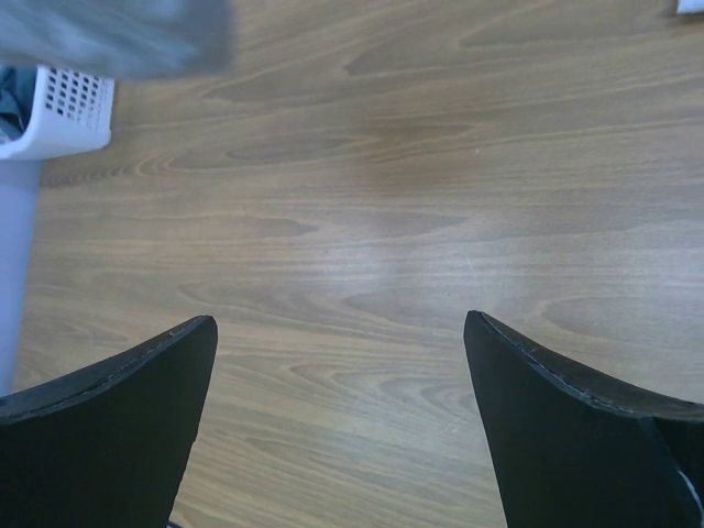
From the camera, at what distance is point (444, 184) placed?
340 millimetres

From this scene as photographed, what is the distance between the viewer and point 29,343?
630 millimetres

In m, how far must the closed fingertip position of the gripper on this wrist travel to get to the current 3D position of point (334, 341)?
0.231

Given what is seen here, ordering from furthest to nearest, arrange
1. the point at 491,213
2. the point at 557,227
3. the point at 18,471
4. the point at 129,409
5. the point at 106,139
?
the point at 106,139 → the point at 491,213 → the point at 557,227 → the point at 129,409 → the point at 18,471

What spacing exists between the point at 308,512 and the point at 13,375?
54.4cm

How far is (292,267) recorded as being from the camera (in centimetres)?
40.6

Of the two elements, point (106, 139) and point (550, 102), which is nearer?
point (550, 102)

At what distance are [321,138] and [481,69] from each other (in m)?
0.150

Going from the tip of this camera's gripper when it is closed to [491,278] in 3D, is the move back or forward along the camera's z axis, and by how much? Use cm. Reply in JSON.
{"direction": "forward", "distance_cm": 16.6}

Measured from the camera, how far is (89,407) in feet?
0.260

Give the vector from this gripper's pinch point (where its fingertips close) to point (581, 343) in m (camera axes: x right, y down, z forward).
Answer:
(0.154, 0.031, 0.133)

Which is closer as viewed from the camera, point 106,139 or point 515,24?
point 515,24

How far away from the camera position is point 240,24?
476 millimetres

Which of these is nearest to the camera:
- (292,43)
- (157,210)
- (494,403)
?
(494,403)

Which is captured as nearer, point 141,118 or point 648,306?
point 648,306

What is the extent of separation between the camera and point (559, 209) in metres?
0.298

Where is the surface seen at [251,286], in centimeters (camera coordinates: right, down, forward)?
(-10.1, 1.9, 42.9)

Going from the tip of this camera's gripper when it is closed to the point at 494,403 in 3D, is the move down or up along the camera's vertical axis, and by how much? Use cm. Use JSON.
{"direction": "down", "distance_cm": 1.9}

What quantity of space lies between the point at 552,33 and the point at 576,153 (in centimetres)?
9.3

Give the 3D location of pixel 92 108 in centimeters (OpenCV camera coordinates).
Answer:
(-33.3, -20.2, 54.8)

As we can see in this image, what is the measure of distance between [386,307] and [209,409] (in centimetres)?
22.4

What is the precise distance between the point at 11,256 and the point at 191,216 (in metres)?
0.418

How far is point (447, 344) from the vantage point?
327 mm

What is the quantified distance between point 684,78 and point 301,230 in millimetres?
301

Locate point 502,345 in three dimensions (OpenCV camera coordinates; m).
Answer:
(0.039, 0.021, 0.114)

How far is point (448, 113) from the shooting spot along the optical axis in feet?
1.132

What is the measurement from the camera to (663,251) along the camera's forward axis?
0.266 m
